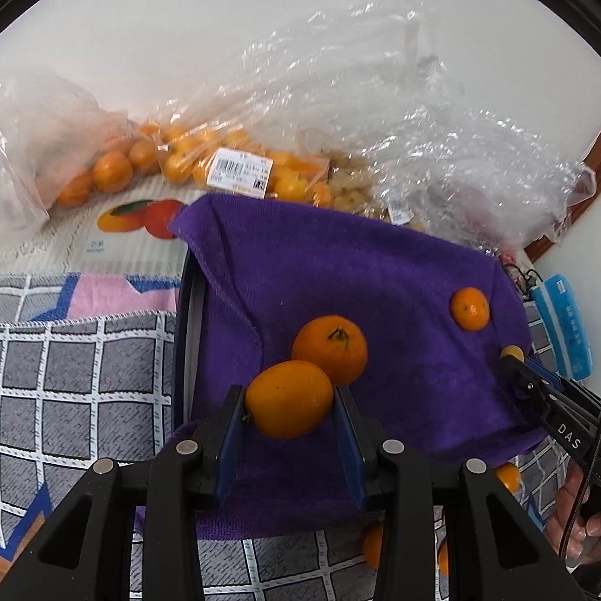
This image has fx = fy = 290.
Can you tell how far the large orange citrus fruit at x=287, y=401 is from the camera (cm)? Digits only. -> 10
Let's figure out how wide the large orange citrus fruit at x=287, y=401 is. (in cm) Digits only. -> 3
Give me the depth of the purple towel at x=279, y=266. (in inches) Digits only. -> 8
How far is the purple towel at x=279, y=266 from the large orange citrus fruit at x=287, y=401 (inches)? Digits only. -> 5
